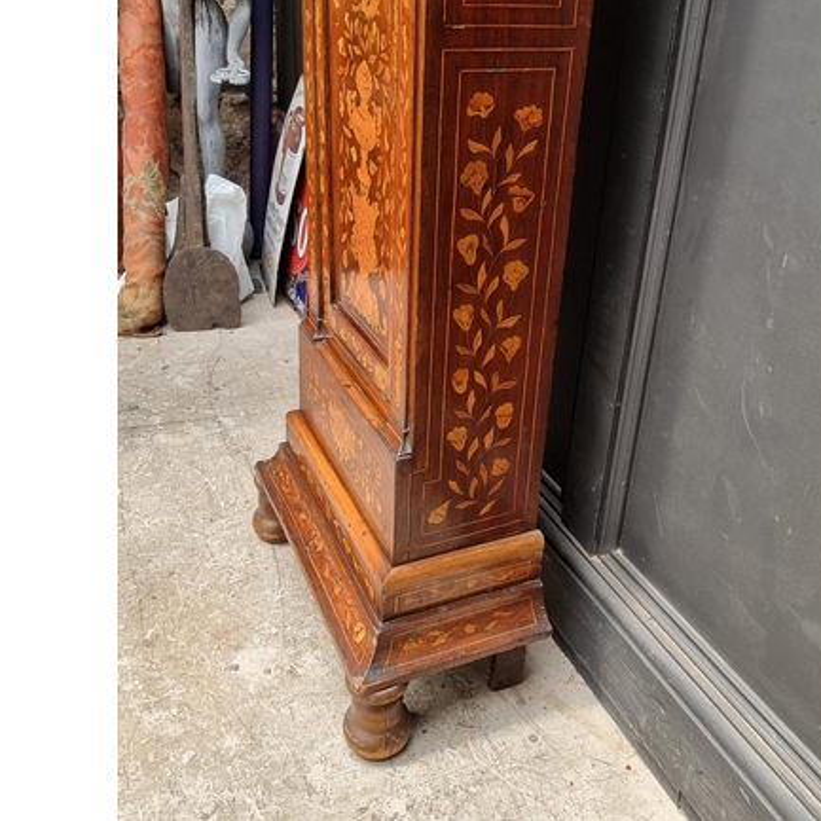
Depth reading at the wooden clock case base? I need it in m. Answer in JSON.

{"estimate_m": 1.82}

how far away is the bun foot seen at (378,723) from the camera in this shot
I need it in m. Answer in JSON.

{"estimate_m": 1.84}

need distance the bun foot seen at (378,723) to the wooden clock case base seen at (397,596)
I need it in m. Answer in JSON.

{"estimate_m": 0.18}

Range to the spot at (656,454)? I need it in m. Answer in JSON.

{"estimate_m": 1.88}

